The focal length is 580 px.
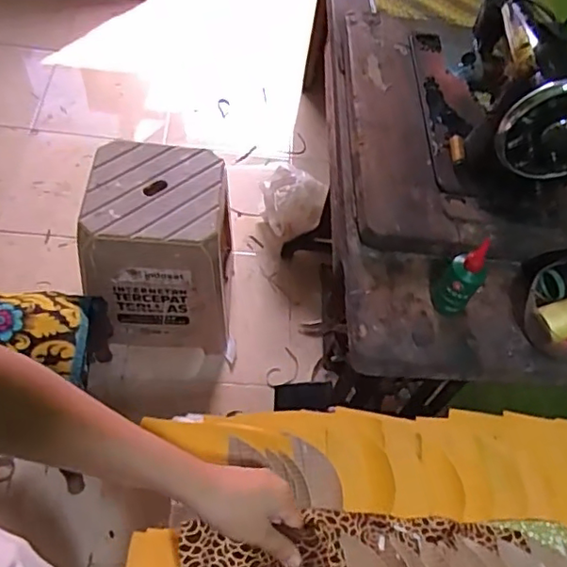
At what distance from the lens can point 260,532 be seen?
1.491ft

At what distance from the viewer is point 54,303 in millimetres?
1079

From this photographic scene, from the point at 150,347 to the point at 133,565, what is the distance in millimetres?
995

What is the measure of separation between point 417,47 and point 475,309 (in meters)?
0.526

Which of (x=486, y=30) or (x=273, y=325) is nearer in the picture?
(x=486, y=30)

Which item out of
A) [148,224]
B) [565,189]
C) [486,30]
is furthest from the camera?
[148,224]

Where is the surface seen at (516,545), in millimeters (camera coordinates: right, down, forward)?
(223, 251, 543)

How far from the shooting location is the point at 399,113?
0.858 m

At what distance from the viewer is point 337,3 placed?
3.587ft

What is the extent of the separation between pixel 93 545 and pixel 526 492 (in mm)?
926

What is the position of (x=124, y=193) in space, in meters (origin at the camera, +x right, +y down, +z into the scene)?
(-0.325, -0.184, 1.193)

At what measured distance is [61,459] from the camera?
0.413m

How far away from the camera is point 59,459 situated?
1.353 feet

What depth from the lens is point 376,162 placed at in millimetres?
800

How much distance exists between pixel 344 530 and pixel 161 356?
1.004m

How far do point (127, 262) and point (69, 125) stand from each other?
0.934m

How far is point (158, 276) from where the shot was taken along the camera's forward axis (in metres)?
1.222

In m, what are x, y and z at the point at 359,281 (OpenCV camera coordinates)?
(0.095, -0.003, 0.715)

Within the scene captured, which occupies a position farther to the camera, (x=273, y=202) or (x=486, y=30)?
(x=273, y=202)

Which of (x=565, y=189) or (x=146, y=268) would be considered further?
(x=146, y=268)

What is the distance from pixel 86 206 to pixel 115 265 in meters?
0.129

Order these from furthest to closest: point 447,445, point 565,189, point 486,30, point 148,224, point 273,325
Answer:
point 273,325
point 148,224
point 486,30
point 565,189
point 447,445

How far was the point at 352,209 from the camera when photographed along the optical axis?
778 mm
